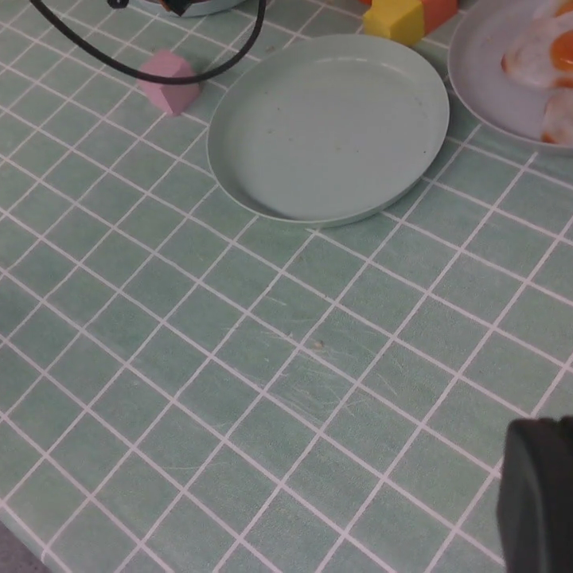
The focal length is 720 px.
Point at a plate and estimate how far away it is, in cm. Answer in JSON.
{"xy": [331, 120], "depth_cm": 57.6}
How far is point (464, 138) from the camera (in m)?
0.543
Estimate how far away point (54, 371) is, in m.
0.531
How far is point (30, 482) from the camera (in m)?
0.490
